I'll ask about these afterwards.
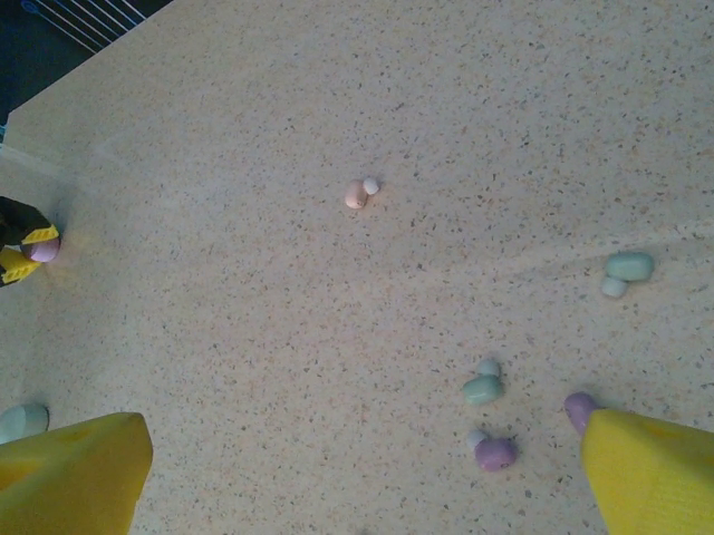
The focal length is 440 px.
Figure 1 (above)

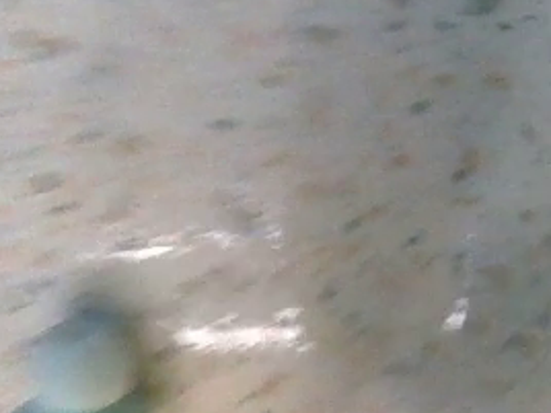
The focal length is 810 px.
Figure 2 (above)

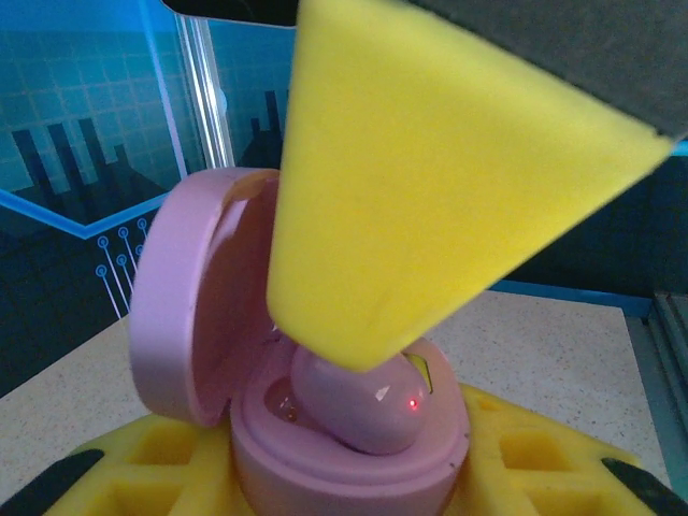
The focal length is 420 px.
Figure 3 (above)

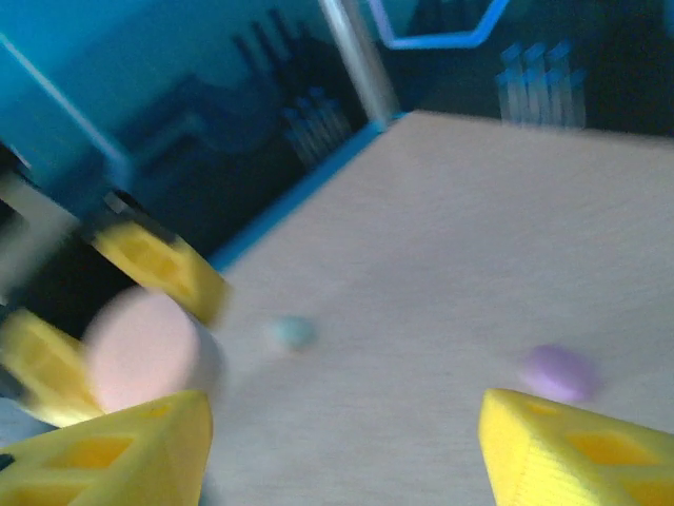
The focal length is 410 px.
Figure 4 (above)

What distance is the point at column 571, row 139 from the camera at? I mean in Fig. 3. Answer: roughly 0.032 m
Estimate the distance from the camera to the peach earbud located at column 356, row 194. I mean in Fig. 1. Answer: roughly 0.315 m
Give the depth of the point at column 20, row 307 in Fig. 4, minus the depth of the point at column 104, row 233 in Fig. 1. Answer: -0.321 m
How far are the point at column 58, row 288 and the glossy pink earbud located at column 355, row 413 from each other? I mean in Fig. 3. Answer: roughly 0.642 m
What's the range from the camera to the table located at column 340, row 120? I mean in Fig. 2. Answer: roughly 0.084 m
